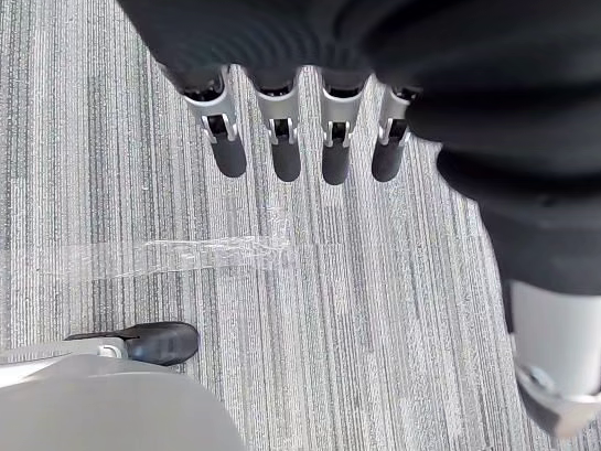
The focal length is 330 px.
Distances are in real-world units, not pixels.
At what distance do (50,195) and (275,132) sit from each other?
20.91 inches

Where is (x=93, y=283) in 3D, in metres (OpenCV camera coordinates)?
(-0.312, 0.089, 0.534)

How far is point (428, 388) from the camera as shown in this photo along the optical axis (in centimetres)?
66.9

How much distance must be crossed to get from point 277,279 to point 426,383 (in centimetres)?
38.4

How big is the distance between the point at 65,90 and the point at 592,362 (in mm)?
706

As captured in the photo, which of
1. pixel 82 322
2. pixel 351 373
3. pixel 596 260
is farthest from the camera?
pixel 351 373

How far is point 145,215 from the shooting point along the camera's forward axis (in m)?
0.569

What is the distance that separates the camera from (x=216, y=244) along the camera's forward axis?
23.28 inches

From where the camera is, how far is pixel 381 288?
2.205ft

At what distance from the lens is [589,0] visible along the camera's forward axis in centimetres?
3.1

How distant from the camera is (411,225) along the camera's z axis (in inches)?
28.49

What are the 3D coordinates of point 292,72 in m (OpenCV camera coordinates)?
(-0.002, -0.045, 0.101)

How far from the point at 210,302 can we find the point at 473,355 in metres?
0.585

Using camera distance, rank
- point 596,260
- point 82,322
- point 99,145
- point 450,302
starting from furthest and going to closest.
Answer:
1. point 450,302
2. point 99,145
3. point 82,322
4. point 596,260

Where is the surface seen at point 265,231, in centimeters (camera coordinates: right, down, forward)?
(-6.3, 1.0, 61.9)

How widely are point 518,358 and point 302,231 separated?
1.908 ft

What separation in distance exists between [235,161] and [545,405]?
0.482 ft

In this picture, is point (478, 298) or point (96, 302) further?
point (478, 298)

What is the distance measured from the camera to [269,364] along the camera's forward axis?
1.912 ft

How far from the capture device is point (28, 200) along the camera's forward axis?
1.743ft

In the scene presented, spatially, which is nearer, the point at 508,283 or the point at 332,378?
the point at 508,283

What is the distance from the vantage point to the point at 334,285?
2.109 feet

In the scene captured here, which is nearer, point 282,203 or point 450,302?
point 282,203
